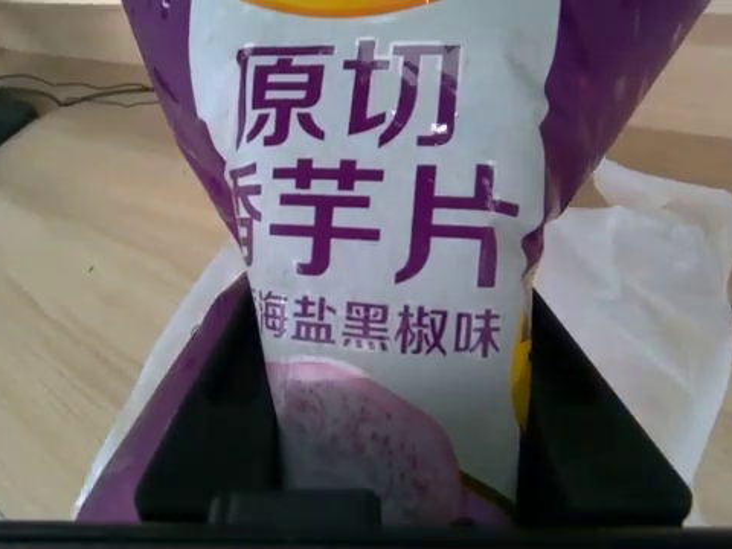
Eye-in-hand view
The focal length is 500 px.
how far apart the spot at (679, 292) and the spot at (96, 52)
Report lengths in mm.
They're about 883 mm apart.
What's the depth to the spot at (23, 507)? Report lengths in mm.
The camera is 358 mm from the spot at (23, 507).
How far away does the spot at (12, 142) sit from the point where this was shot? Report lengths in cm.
The depth is 73.3 cm.
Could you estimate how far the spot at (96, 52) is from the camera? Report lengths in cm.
It's about 79.5 cm away.
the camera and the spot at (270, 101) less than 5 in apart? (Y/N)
Y
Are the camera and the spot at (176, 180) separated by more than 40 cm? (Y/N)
Y
